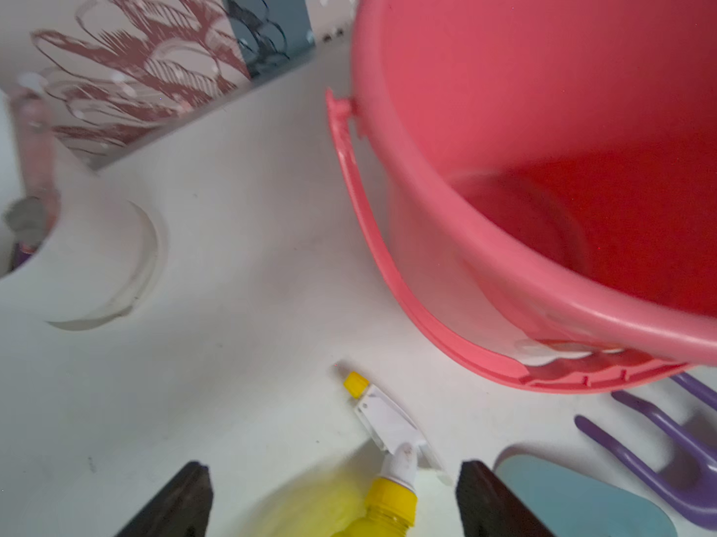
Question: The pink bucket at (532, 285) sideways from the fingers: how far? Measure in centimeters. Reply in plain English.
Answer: The lateral shift required before the jaws line up with the pink bucket at (532, 285) is 5.3 centimeters right.

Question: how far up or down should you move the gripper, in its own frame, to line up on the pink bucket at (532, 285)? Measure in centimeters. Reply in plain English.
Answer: For the arm to point straight at the pink bucket at (532, 285), its up/down shift in gripper coordinates is 4.9 centimeters up.

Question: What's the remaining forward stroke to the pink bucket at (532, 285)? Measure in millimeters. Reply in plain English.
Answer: Along the gripper's pointing direction, the pink bucket at (532, 285) lies ahead of the fingertips by 17 millimeters.

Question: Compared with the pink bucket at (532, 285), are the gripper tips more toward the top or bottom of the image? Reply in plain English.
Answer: The gripper tips are nearer the bottom of the image than the pink bucket at (532, 285).

